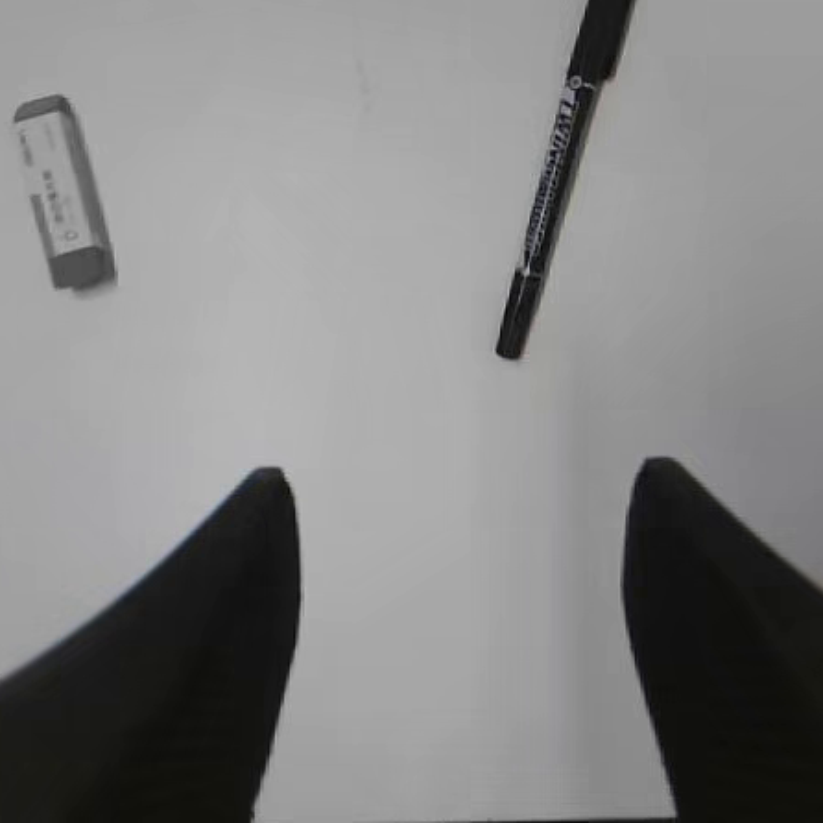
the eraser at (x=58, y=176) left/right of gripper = left
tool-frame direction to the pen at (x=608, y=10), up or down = up
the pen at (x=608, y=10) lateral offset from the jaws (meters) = 0.048 right
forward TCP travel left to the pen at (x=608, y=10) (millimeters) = 199
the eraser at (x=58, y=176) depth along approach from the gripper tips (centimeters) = 18.2
